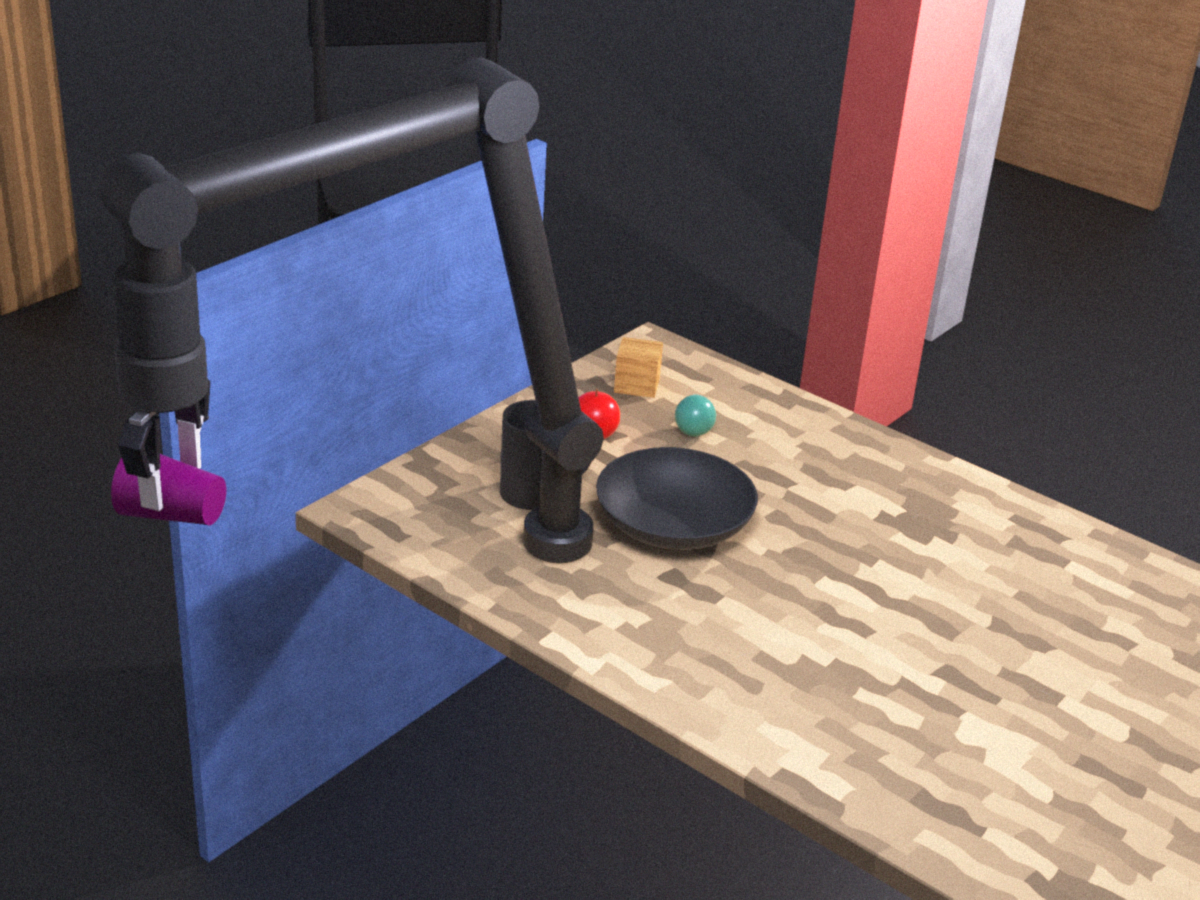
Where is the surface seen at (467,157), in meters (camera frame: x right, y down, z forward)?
(-0.290, -0.641, 3.733)

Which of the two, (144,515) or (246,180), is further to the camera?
(144,515)

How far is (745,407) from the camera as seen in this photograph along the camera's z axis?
7.677ft

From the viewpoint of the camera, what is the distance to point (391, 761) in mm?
2785

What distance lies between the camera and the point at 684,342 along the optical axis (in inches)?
97.84

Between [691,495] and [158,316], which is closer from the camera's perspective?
[158,316]

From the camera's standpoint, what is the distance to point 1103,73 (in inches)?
188.57

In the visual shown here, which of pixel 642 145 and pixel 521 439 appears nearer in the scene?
pixel 521 439

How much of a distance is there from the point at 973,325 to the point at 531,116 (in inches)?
107.08

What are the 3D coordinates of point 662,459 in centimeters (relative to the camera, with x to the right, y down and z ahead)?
(7.9, 1.2, 215.1)

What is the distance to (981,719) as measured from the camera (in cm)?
182.2

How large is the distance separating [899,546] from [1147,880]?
0.558 metres

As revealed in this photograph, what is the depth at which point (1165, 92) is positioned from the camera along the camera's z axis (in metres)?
4.696

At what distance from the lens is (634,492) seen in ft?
6.976

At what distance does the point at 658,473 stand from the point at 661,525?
90mm

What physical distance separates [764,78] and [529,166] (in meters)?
4.021

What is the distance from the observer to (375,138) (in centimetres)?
159.0
